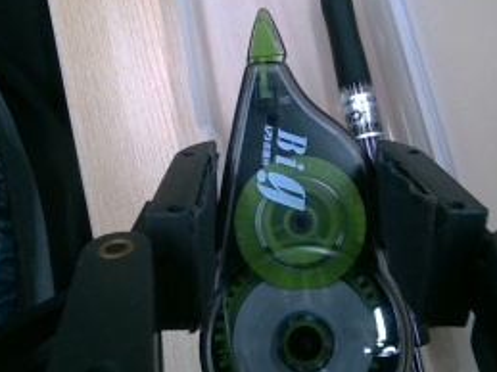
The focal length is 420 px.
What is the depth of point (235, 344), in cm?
8.3
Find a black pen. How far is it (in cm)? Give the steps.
Position in the image: (357, 100)
Edges: (334, 61), (364, 53)
Apparent span = √((364 - 334)² + (61 - 53)²) = 31 px
Physical span ≈ 1.1 cm
Depth = focal length × physical span / apparent span = 420 × 1.1 / 31 = 14.9 cm
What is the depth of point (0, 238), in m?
0.181
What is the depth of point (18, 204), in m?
0.201
